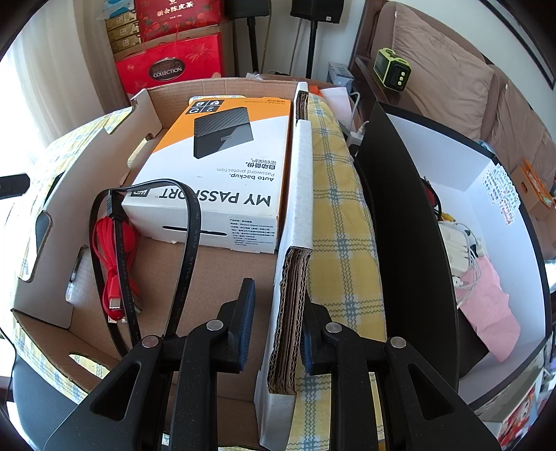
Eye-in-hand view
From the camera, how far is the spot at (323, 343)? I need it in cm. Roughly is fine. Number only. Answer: 7
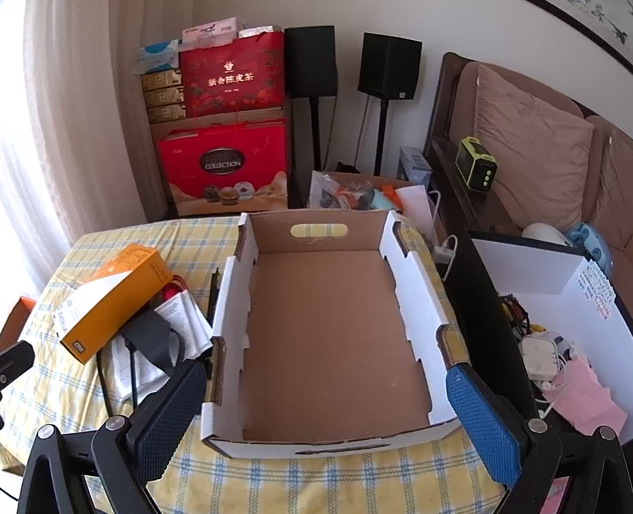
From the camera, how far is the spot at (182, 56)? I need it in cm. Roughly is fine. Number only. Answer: 57
